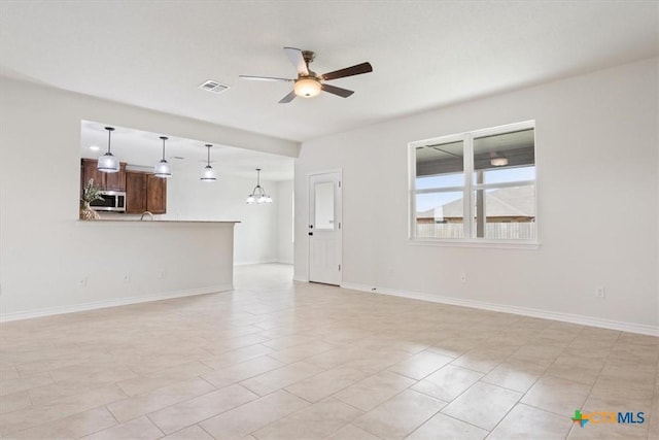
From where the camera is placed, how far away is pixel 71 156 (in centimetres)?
459

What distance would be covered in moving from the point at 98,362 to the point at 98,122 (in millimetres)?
3273

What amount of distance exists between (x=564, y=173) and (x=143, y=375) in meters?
4.56

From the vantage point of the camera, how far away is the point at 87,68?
12.7 feet

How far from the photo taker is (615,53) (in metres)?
3.54

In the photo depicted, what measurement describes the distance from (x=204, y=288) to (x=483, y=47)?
4.97 metres

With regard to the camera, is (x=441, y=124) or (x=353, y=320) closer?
(x=353, y=320)

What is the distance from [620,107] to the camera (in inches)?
151

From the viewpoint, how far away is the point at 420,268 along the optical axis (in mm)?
5422

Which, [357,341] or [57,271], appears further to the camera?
[57,271]

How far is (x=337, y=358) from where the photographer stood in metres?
2.96

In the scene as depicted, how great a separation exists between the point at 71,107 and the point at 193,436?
14.6 ft

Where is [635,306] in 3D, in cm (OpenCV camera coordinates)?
(309, 87, 373)

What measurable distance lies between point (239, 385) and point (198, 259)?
147 inches

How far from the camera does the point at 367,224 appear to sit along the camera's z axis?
614cm

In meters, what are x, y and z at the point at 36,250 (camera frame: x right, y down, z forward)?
(-3.40, 0.36, 4.30)

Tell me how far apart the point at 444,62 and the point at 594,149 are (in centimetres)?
191

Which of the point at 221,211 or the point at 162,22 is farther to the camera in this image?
the point at 221,211

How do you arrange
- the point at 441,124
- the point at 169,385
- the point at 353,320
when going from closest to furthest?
the point at 169,385 < the point at 353,320 < the point at 441,124

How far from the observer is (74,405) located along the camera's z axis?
2.16 metres

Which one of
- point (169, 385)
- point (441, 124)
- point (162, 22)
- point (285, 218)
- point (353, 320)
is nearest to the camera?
point (169, 385)

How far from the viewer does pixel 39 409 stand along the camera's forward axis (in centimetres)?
211

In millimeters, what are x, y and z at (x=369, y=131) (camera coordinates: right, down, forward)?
(657, -1468, 6141)
